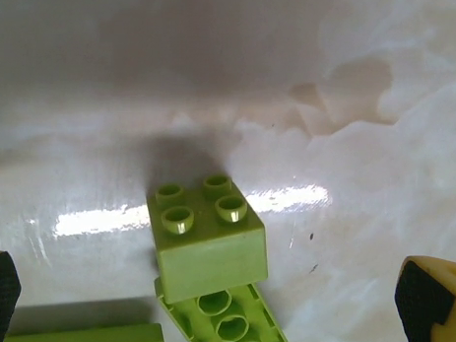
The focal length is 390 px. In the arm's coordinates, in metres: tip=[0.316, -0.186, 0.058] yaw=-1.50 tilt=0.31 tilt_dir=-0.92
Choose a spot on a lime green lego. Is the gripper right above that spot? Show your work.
Lime green lego: pixel (210, 236)
Spot straight below the gripper: (190, 238)
Offset right in the picture ~ 0.006 m
Offset up in the picture ~ 0.000 m
Picture right, in the arm's axes = (cos(yaw), sin(yaw)) = (cos(-1.50), sin(-1.50)) = (0.071, -0.997)
Picture up, in the arm's axes = (-sin(yaw), cos(yaw)) = (0.997, 0.071)
Move = offset right * picture right + offset up * picture up = 0.006 * (0.071, -0.997) + 0.000 * (0.997, 0.071) = (0.000, -0.006) m
Target = tip + move = (0.316, -0.186) + (0.000, -0.006) = (0.316, -0.192) m
Length of the move = sqrt(0.000**2 + (-0.006)**2) = 0.006 m
Lined up (within 0.02 m)? 0.006 < 0.02, so yes
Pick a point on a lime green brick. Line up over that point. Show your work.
Lime green brick: pixel (229, 325)
Spot straight below the gripper: (190, 238)
Offset right in the picture ~ 0.020 m
Offset up in the picture ~ -0.054 m
Picture right, in the arm's axes = (cos(yaw), sin(yaw)) = (cos(-1.50), sin(-1.50)) = (0.071, -0.997)
Picture up, in the arm's axes = (-sin(yaw), cos(yaw)) = (0.997, 0.071)
Move = offset right * picture right + offset up * picture up = 0.020 * (0.071, -0.997) + (-0.054) * (0.997, 0.071) = (-0.052, -0.024) m
Target = tip + move = (0.316, -0.186) + (-0.052, -0.024) = (0.264, -0.210) m
Length of the move = sqrt((-0.052)**2 + (-0.024)**2) = 0.057 m
Already lined up (within 0.02 m)? 0.057 >= 0.02, so no
